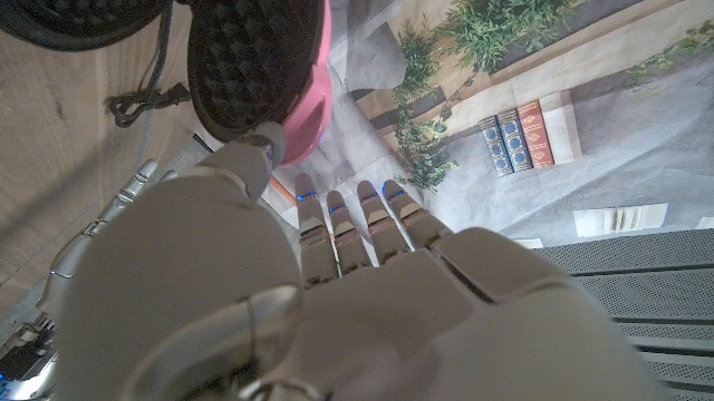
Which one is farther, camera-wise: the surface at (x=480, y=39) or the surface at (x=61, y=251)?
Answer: surface at (x=480, y=39)
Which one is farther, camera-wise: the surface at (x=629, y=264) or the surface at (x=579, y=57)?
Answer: surface at (x=629, y=264)
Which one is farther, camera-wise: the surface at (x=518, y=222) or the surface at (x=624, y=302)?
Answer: surface at (x=624, y=302)
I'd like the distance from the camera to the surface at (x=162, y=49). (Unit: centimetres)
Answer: 28.3
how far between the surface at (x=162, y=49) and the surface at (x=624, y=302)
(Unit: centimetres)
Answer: 162.2
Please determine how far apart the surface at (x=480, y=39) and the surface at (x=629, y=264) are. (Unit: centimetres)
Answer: 129.7
